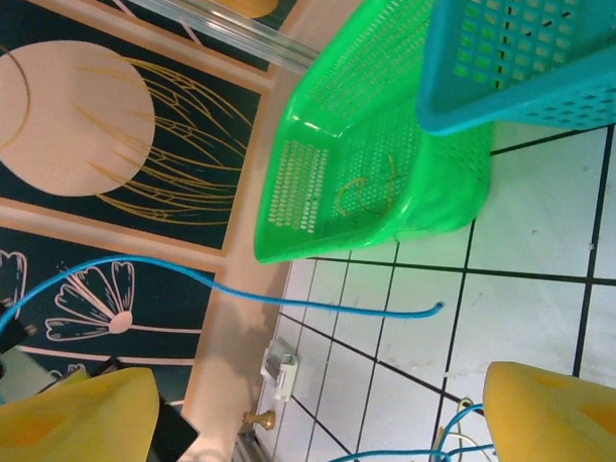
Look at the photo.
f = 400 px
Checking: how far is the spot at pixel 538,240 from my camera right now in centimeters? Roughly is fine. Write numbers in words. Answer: Twenty-seven centimetres
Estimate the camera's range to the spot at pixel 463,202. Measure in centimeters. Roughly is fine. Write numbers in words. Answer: Thirty centimetres
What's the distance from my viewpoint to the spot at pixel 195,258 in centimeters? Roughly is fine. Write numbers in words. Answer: Seventy-one centimetres
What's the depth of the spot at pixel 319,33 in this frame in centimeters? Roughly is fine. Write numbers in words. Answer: Seventy-two centimetres
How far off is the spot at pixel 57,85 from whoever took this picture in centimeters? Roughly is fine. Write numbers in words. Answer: Sixty-four centimetres
